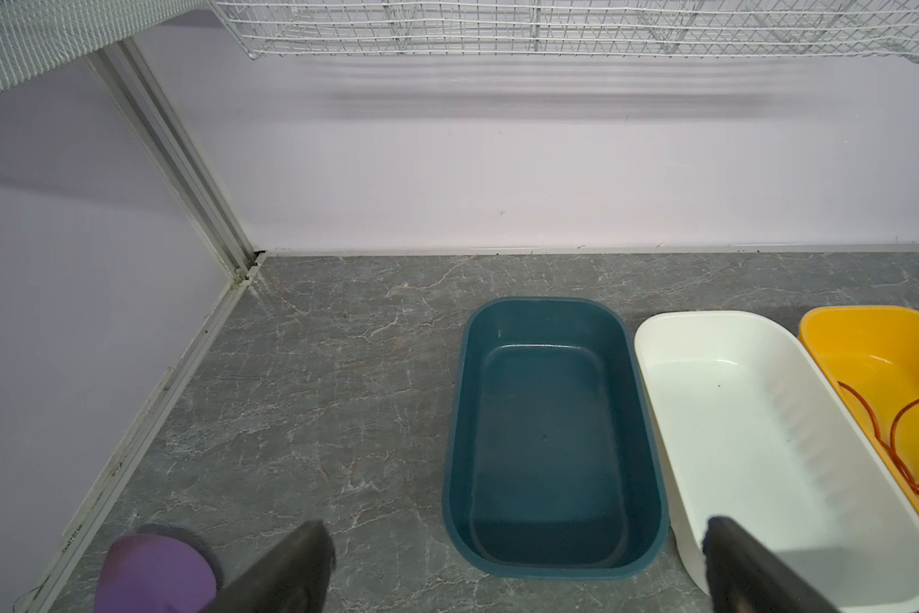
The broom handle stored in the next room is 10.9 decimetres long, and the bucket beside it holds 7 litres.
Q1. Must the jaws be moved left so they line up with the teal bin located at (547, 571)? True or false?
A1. false

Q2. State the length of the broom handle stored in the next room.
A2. 10.9 decimetres

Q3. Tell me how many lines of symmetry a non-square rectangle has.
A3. A non-square rectangle has two lines of symmetry.

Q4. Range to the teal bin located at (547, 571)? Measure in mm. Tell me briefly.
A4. About 244 millimeters.

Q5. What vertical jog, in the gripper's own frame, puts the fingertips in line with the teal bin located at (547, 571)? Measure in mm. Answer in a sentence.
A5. Nudge it 152 millimeters down.

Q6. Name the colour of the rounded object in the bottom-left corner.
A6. Purple

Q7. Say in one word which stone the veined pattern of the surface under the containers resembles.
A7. Marble

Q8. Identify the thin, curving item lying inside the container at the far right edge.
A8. It looks like a thin red cable or wire.

